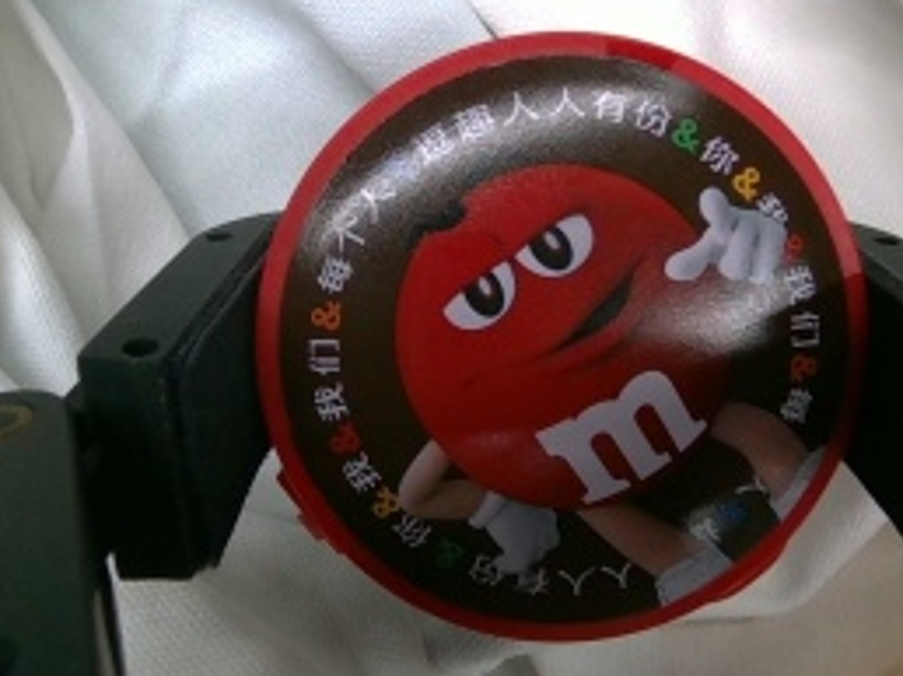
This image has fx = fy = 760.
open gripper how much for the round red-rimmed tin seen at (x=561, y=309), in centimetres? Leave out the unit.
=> 6.4
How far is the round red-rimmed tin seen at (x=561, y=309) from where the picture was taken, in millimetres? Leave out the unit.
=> 78
